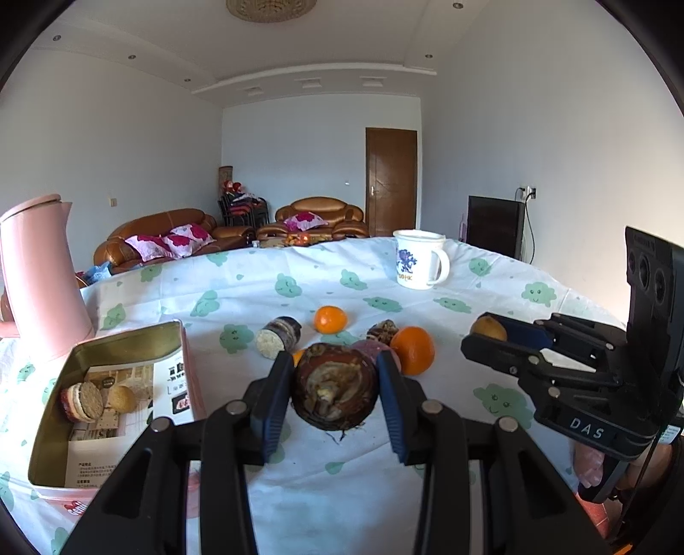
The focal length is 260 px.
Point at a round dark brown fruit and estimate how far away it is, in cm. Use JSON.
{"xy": [333, 392], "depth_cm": 9.5}
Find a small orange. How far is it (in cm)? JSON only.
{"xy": [414, 346], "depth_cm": 22.9}
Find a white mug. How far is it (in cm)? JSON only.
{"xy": [421, 255], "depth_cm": 43.4}
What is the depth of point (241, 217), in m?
3.84
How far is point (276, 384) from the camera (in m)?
0.09
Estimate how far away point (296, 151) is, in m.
3.95
